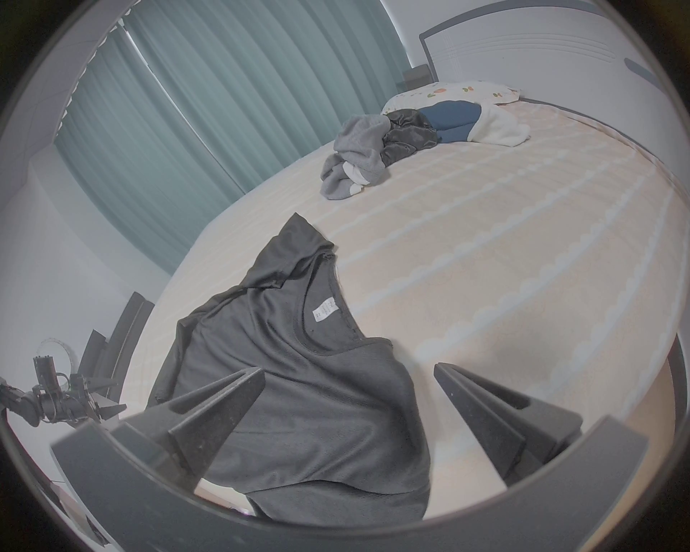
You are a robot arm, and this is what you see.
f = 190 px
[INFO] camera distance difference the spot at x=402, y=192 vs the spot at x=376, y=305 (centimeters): 10.7
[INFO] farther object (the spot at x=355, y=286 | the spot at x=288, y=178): spot at x=288, y=178
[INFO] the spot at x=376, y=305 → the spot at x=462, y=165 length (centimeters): 31.6
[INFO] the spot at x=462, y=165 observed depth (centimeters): 28.1
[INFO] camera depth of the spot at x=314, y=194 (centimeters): 47.4
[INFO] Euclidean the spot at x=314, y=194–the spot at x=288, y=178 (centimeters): 41.6
